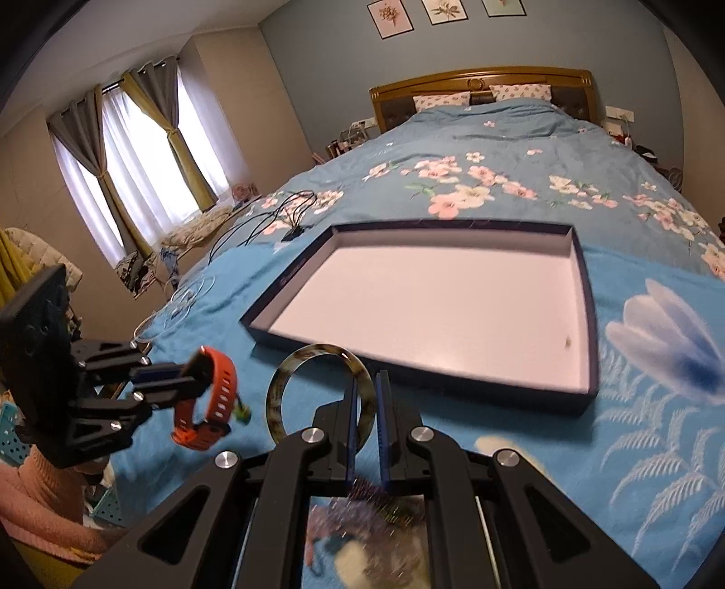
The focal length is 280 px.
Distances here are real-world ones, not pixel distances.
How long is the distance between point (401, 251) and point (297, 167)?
278.1 cm

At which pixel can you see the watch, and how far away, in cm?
[222, 390], 13.9 cm

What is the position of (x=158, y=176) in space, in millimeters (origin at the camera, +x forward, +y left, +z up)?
(1728, 1812, 1209)

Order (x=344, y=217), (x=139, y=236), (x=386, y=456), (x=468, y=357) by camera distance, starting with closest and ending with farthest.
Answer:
(x=386, y=456)
(x=468, y=357)
(x=344, y=217)
(x=139, y=236)

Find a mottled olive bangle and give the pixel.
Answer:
(290, 381)

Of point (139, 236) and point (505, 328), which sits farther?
point (139, 236)

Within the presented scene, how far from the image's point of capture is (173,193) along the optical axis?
1.905 m

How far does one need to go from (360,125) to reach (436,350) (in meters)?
2.618

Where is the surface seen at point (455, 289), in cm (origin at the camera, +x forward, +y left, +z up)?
(24.2, -8.2, 2.2)

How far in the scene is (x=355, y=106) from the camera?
2.029 m

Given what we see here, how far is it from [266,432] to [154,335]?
13.31 inches

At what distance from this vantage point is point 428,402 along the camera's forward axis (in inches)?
6.82

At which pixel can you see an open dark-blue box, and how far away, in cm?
(585, 290), 16.4 cm

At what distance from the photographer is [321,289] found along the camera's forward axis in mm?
310

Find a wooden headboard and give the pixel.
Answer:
(480, 77)

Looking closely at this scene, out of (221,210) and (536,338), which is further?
(221,210)

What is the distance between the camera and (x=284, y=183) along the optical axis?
2492 mm

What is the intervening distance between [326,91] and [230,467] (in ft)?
9.635

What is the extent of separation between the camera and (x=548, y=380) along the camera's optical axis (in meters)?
0.151

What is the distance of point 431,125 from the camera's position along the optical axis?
1.433 meters

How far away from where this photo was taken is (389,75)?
1.675 meters
